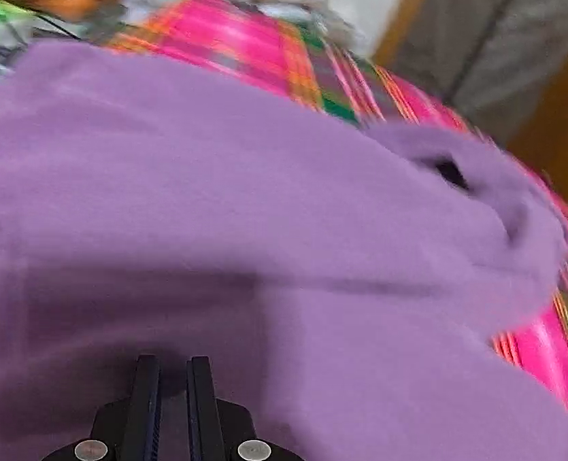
Q: the depth at the spot at pixel (209, 140)? Report lengths in m.
A: 0.196
Q: The spot at pixel (285, 423) from the spot at pixel (90, 222), distance? Report lengths in m.
A: 0.095
Q: Let me know the depth of the spot at pixel (285, 423). Report lengths in m.
A: 0.123
Q: What depth does the camera see the spot at pixel (313, 147) at? Report lengths in m.
A: 0.218
Q: Who is nearer to the camera, the spot at pixel (407, 103) or the spot at pixel (503, 62)?
A: spot at pixel (407, 103)
